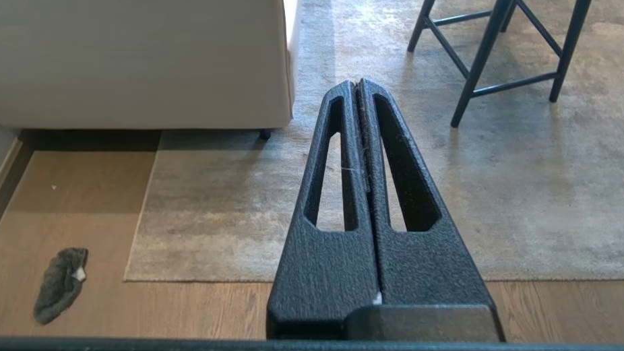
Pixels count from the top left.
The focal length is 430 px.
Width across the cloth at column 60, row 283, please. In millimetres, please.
about 112 mm
